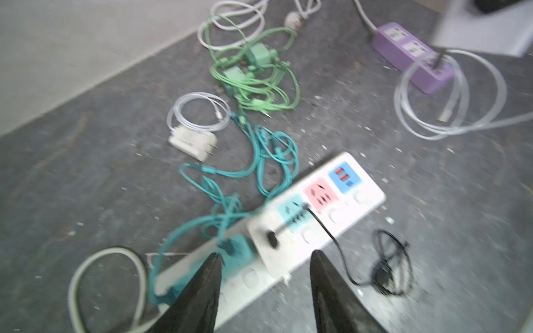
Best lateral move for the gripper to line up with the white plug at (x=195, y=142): left.
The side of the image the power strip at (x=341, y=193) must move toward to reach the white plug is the left.
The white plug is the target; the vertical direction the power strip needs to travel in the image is up.
